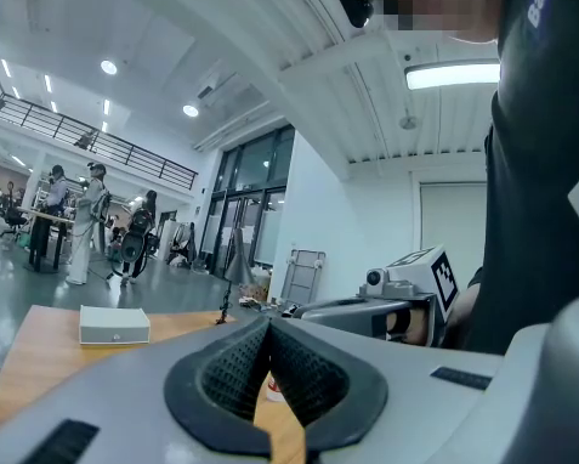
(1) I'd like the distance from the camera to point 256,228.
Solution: 4.22 m.
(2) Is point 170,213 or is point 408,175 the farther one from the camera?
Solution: Point 170,213.
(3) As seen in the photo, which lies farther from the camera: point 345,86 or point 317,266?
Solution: Point 317,266.
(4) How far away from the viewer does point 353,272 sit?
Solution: 2.70 m.
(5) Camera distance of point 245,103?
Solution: 4.04 m.
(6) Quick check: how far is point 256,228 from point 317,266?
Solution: 1.86 m.
